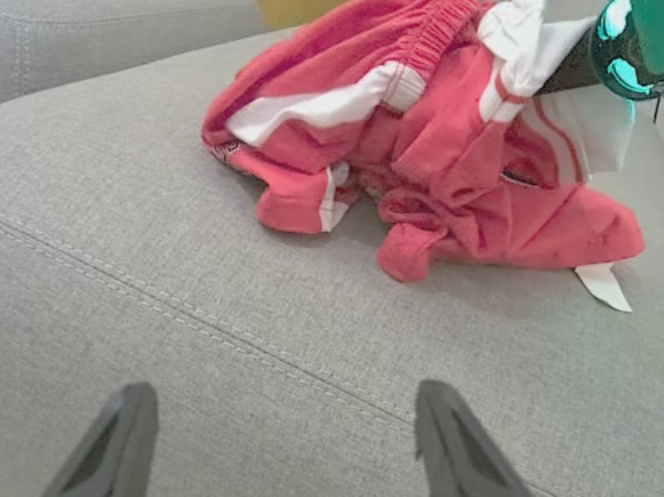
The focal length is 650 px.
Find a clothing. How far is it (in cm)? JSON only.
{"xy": [432, 151], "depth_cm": 32.8}
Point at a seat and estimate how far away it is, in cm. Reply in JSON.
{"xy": [252, 396], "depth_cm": 31.9}
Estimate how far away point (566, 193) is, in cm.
37.5
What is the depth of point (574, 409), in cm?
32.9
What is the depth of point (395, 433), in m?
0.309
